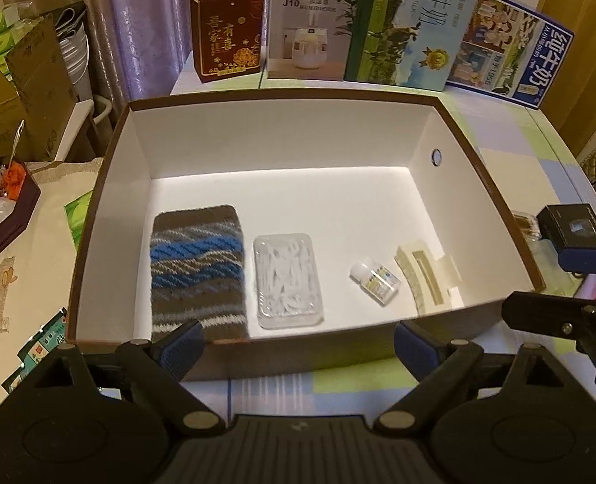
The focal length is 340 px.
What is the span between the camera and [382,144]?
385 mm

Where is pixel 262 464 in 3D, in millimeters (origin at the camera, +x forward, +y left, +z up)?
(48, 6, -38)

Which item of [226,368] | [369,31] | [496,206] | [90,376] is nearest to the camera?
[90,376]

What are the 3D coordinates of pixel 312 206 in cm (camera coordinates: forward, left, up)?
(37.5, -1.6, 4.0)

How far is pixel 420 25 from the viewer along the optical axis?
44.0 cm

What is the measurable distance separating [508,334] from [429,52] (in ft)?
1.534

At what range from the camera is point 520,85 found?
1.798 feet

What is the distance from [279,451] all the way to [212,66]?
0.556 m

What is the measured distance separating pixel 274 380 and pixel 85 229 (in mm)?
194

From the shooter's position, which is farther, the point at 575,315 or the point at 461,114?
the point at 461,114

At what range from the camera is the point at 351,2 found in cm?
40.8

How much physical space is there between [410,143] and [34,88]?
1021 millimetres

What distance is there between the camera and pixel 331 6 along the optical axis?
413 mm

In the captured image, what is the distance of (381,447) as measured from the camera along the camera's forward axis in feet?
0.172

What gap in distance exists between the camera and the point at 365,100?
0.327 m

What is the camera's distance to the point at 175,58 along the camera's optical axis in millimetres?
1311

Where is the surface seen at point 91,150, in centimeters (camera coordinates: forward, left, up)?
(114.2, 83.6, 37.0)

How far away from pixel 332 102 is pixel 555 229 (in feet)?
1.094

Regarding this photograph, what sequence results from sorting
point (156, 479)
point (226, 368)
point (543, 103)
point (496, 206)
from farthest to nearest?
point (543, 103)
point (496, 206)
point (226, 368)
point (156, 479)

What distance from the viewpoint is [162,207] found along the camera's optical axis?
0.357 meters

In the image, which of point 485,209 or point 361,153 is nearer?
point 485,209

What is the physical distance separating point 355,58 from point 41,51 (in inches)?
37.89

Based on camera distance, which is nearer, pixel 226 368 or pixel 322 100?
pixel 226 368
